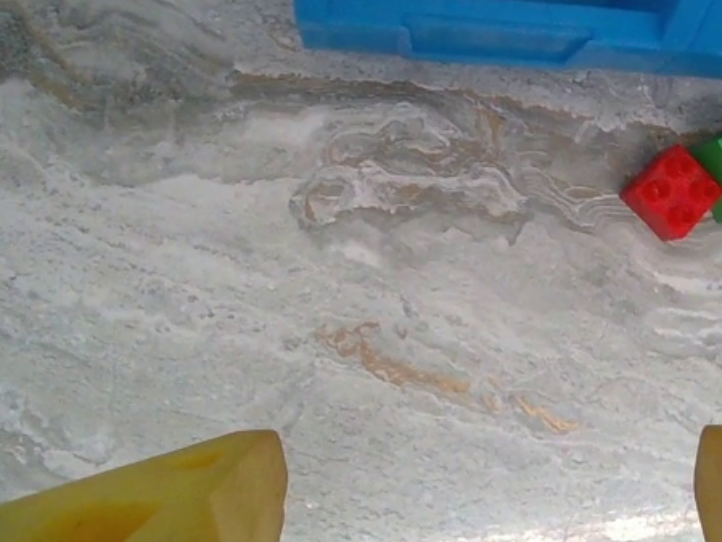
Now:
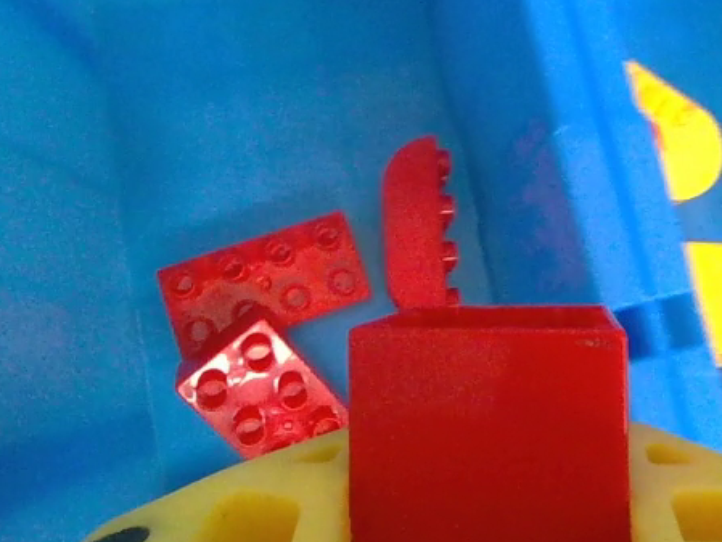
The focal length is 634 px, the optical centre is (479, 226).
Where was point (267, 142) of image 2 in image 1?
out of view
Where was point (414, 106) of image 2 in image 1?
out of view
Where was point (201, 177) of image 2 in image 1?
out of view
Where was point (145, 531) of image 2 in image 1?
on the gripper
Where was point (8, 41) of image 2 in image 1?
out of view
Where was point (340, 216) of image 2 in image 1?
out of view
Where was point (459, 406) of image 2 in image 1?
moved
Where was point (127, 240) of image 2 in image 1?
out of view
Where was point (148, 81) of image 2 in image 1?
out of view
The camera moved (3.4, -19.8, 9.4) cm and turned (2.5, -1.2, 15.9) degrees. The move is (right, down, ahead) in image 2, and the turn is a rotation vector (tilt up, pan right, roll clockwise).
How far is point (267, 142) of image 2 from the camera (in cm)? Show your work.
Match in image 1: out of view, so can't triangulate
Estimated depth ≈ 23.7 cm
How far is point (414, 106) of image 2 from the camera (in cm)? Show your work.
Match in image 1: out of view, so can't triangulate
Estimated depth ≈ 24.8 cm
